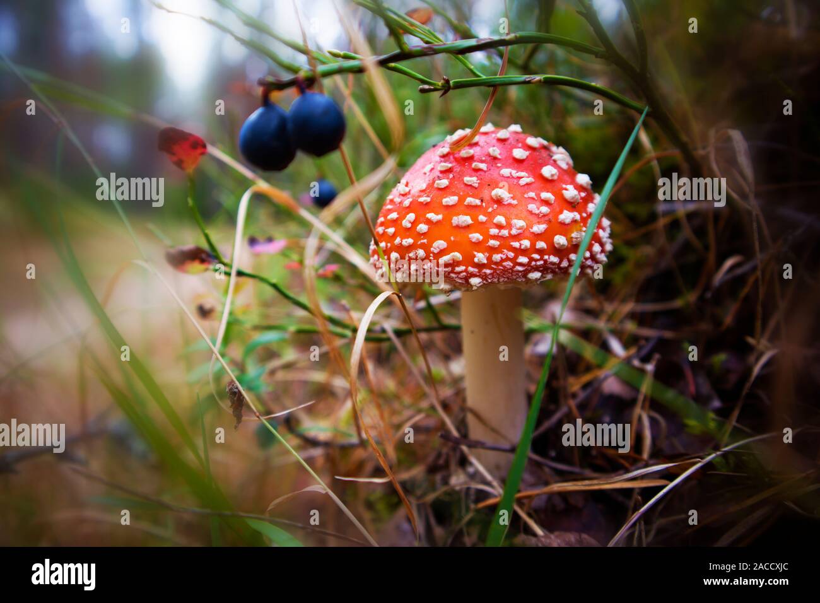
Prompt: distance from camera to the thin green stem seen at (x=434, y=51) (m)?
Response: 0.087 m

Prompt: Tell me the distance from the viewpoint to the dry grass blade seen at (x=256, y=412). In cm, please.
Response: 9.3 cm

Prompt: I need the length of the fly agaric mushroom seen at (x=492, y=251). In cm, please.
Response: 6.9 cm

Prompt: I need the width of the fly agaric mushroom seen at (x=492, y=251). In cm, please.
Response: 4.7 cm

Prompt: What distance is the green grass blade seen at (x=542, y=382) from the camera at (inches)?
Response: 3.2 in

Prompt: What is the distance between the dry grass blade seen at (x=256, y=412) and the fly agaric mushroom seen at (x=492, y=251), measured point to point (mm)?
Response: 50 mm

